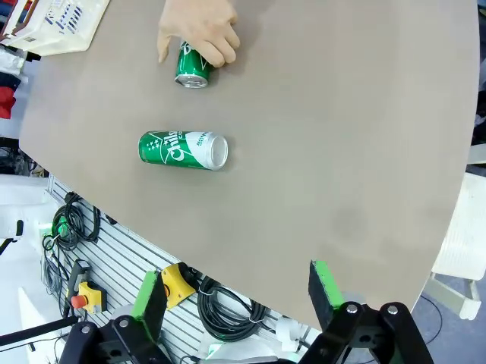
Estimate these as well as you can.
Input: Before the grasp: does the free can @ (183, 149) fit within a 3 centimetres grip aperture? Write 1 for yes and 0 for no.
Output: 0
Input: How far does the held can @ (190, 70) lie from the point of view of this shot, in centimetres?
Output: 36.2
Input: camera to the free can @ (183, 149) distance pls
(in centimetres)
Output: 35.9
